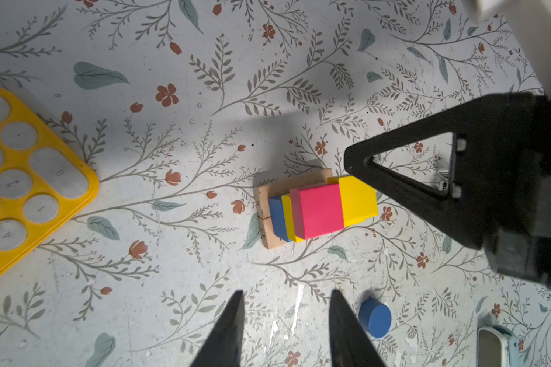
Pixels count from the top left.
Query: whats the distance gripper tips -> the calculator
[cm]
Result: 17.5 cm
Query: Would the gripper still be short of the pink cube seen at (316,202) after advancing 4.7 cm in the direction it points?
Result: yep
Query: What is the lateral distance, with direction, from the gripper tips to the pink cube seen at (316,202) (cm)?
Result: right 2.1 cm
Query: How far is the yellow cube seen at (287,196) beyond where the jaws currently end, along the gripper axis (cm)?
Result: 8.3 cm
